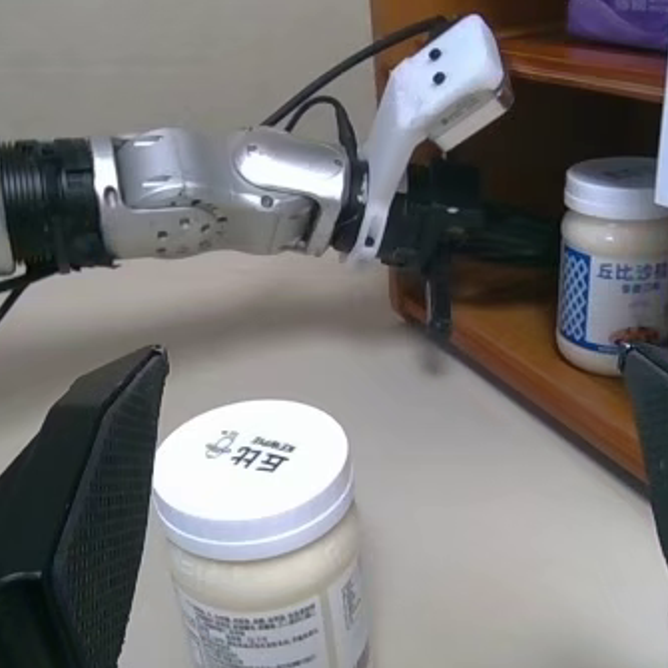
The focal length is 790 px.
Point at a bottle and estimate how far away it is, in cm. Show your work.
Location: (254, 477)
Opposite edges: (172, 572), (358, 551)
Size in the image = √((358 - 172)² + (572 - 551)²) = 187 px
Actual size ≈ 5.1 cm
Depth = focal length · actual size / size in the image = 790 · 5.1 / 187 = 21.5 cm
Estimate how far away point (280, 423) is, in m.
0.227
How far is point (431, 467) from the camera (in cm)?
34.1
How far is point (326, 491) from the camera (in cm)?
20.2
